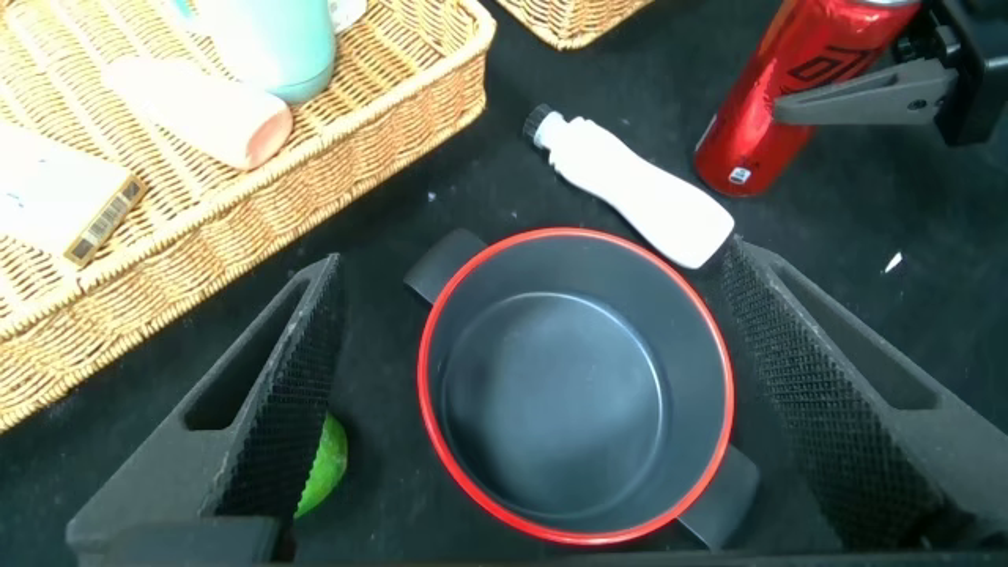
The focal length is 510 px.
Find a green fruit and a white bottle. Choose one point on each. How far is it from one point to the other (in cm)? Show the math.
Green fruit: pixel (331, 455), depth ≈ 23.5 cm
White bottle: pixel (673, 213), depth ≈ 31.4 cm
Gap in the image plane ≈ 22.3 cm
Depth gap = 31.4 − 23.5 = 7.9 cm
Distance = √(gap in the image plane² + depth gap²) = √(22.3² + 7.9²) = 23.7 cm
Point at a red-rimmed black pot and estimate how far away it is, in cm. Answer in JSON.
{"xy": [575, 367], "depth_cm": 30.2}
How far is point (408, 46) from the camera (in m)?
0.39
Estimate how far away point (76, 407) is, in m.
0.27
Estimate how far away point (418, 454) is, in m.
0.28
